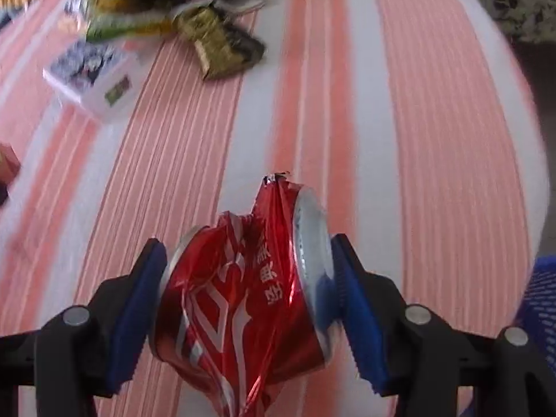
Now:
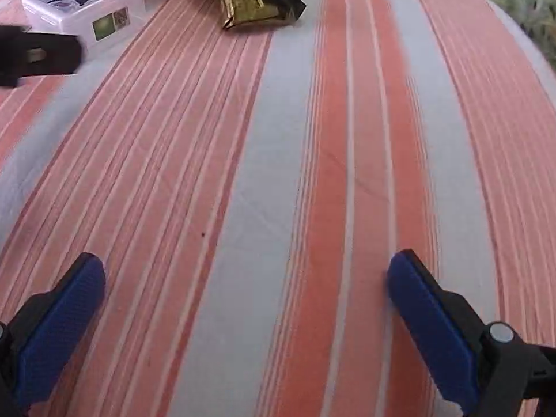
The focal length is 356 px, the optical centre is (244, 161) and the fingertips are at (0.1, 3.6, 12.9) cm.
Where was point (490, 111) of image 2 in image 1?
[425, 119]
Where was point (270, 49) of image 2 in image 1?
[240, 94]
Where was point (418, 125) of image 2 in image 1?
[354, 149]
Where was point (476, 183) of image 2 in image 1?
[397, 196]
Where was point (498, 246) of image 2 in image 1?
[410, 249]
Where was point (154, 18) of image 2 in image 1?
[151, 73]
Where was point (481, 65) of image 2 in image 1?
[426, 70]
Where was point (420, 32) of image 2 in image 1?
[371, 45]
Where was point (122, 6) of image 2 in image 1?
[123, 75]
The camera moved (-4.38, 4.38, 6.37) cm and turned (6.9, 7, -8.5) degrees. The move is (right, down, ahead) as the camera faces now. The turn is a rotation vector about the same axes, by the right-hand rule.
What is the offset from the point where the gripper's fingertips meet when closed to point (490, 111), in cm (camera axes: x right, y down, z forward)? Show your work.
In image 1: (425, 119)
Lens distortion: too large to triangulate
Estimated depth ≈ 16.3 cm
Right of the camera ≈ 13.8 cm
Down from the camera ≈ -2.8 cm
From the fingertips = (right, down, depth) − fingertips = (13.8, -2.8, 16.3) − (0.1, 3.6, 12.9) = (13.7, -6.4, 3.4) cm
Between the fingers? no
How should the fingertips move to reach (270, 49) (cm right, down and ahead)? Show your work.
In image 1: (240, 94)
Lens distortion: small
Without the rotation = (240, 94) rotated by (-6.9, -7, 8.5) degrees = (203, 134)
Parallax in y = 134 − 49 = 85 px
Pixels from centre = 134 − 161 = -27 px
Depth = (focal length × move down − pixels from centre × move ahead) / parallax = (356 × 4.38 − (-27) × 6.37) / 85 = (1559.28 − (-171.99)) / 85 = 1731.27 / 85 = 20.4 cm
Right of the camera ≈ 1.6 cm
Down from the camera ≈ -6.7 cm
From the fingertips = (right, down, depth) − fingertips = (1.6, -6.7, 20.4) − (0.1, 3.6, 12.9) = (1.5, -10.3, 7.5) cm
Between the fingers? no
